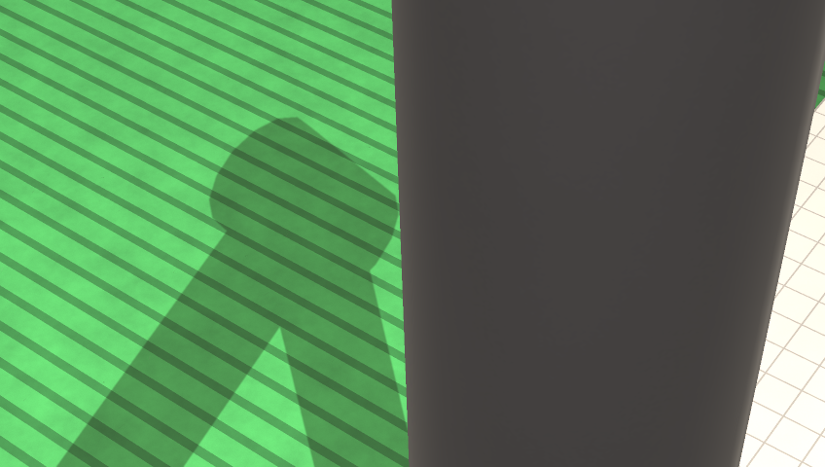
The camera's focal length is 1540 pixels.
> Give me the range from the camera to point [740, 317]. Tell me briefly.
The distance from the camera to point [740, 317] is 7.5in.
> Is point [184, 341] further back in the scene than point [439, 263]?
yes
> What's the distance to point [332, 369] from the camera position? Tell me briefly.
The camera sees point [332, 369] at a depth of 74.4in.
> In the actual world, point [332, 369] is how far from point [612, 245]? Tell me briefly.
The vector from point [332, 369] to point [612, 245] has a length of 68.1in.
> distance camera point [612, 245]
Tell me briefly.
Point [612, 245] lies at roughly 6.7in from the camera.
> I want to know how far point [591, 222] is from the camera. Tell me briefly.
The distance from the camera to point [591, 222] is 6.7in.
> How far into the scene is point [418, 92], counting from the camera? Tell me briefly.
Point [418, 92] lies at roughly 6.8in from the camera.
